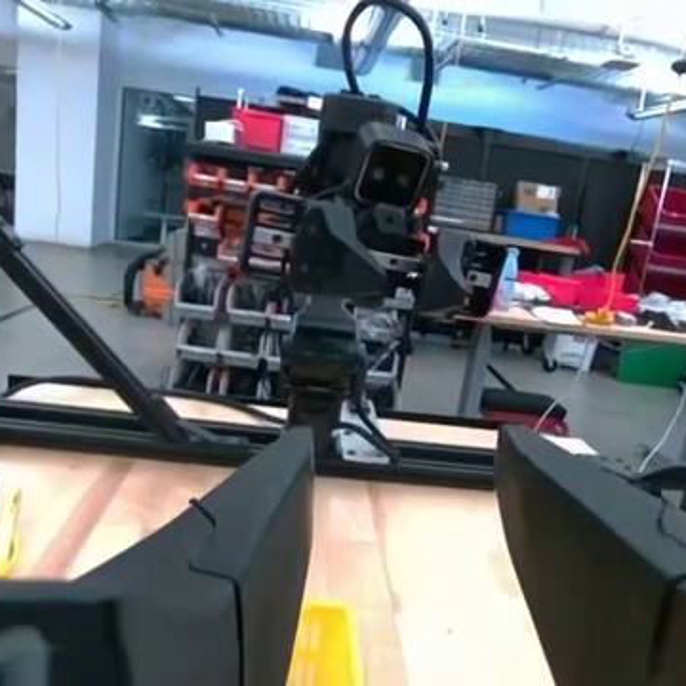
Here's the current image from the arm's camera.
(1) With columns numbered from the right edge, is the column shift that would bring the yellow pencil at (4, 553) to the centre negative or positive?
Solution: Negative
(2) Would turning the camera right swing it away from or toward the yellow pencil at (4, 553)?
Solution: Away from
